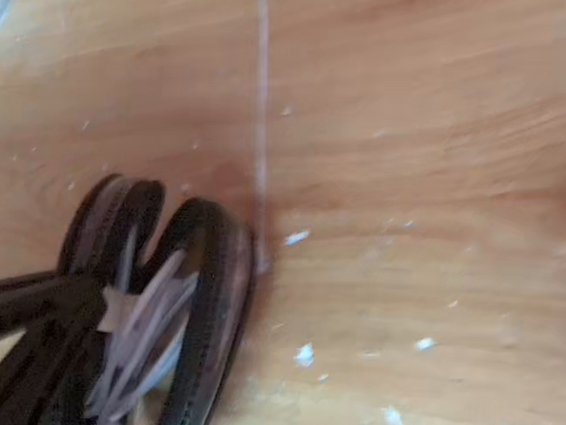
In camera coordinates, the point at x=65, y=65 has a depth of 14.8 inches.
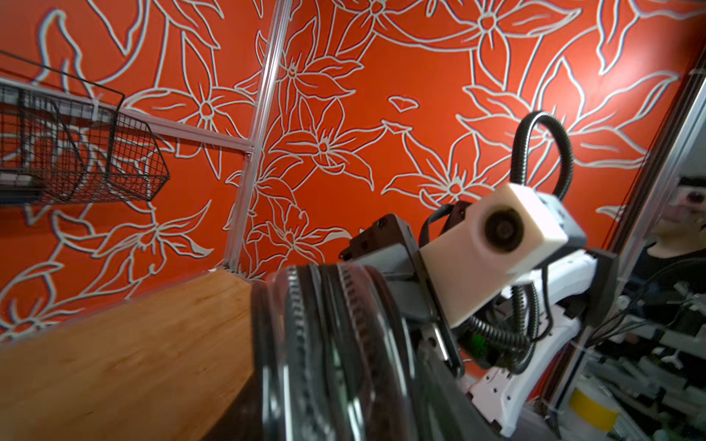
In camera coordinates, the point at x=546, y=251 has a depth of 4.5 inches.
